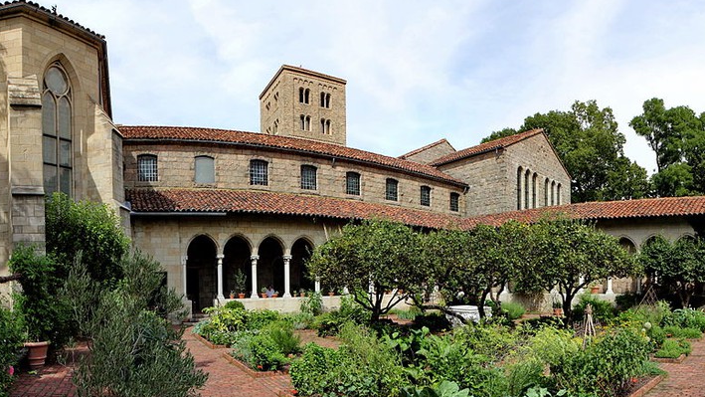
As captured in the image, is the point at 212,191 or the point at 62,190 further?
the point at 212,191

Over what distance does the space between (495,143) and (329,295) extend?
1746cm

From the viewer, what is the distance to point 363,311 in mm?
20819

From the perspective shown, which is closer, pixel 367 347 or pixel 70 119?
pixel 367 347

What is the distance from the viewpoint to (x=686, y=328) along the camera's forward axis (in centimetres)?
1851

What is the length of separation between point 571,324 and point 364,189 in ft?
49.1

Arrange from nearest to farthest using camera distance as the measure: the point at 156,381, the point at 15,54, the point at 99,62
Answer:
the point at 156,381
the point at 15,54
the point at 99,62

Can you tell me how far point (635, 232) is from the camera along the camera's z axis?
27.7 meters

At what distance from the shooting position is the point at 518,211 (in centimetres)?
3265

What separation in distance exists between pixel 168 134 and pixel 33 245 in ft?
42.8

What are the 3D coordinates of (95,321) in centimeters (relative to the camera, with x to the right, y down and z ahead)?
(-298, 143, 600)

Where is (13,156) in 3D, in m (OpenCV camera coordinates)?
(-9.65, -1.19, 14.71)

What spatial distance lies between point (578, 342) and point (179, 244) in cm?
1702

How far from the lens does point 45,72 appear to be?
672 inches

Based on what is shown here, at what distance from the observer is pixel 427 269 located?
16673 millimetres

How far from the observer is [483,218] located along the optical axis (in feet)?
111

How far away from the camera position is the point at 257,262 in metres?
27.3

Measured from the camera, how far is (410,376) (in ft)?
31.8

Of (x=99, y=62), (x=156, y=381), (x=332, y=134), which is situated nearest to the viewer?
(x=156, y=381)

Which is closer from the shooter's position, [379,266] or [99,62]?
[379,266]

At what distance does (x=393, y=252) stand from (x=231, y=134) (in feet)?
49.8

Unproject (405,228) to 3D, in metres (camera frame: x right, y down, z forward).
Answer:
(1.77, 1.01, 17.69)

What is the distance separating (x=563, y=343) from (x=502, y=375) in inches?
96.9
